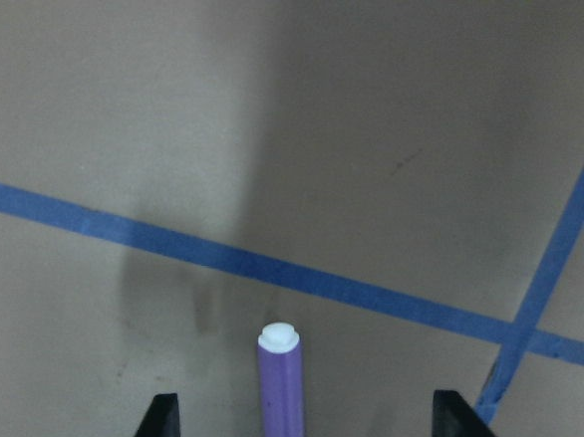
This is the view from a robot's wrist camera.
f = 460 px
[INFO] the purple pen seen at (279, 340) z-depth: 17 centimeters.
[INFO] vertical error from the gripper's centerline to the purple pen, wrist view: 2 centimeters up.
